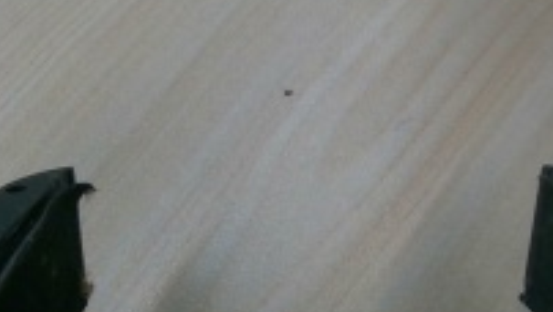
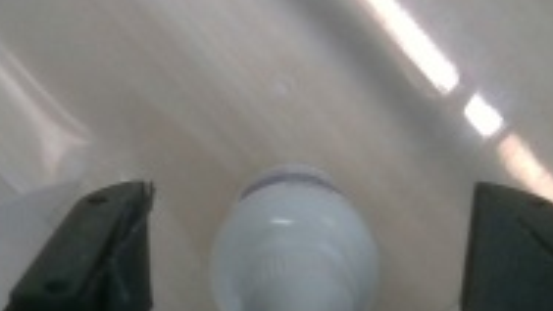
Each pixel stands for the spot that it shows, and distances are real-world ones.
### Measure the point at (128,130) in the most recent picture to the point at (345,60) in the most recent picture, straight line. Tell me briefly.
approx 5.9 cm

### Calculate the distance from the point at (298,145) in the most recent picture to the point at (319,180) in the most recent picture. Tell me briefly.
Around 1.1 cm, point to point.

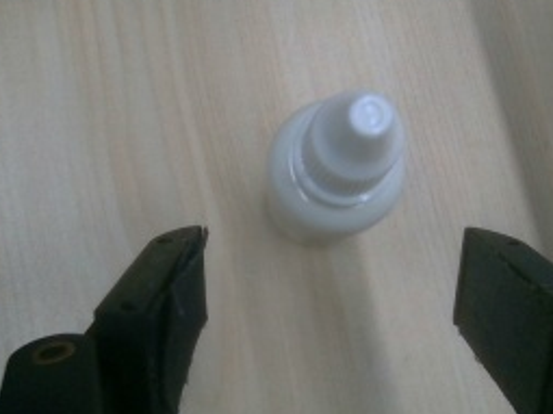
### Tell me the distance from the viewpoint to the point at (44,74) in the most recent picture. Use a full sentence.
The point at (44,74) in the most recent picture sits about 15.7 cm away.

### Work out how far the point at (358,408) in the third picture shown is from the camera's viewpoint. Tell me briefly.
14.6 cm or so.

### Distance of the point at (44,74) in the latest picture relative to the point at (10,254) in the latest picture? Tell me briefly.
~5.9 cm

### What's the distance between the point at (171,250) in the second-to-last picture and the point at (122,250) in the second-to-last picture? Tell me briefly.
Straight line: 8.7 cm.

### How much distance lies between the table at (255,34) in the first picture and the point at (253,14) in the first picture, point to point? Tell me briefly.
Around 0.6 cm.

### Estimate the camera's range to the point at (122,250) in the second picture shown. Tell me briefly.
It's 8.4 cm away.

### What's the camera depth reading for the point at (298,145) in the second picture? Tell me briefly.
About 16.6 cm.

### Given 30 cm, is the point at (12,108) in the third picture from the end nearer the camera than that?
Yes.

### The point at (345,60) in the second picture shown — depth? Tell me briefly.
16.3 cm, roughly.

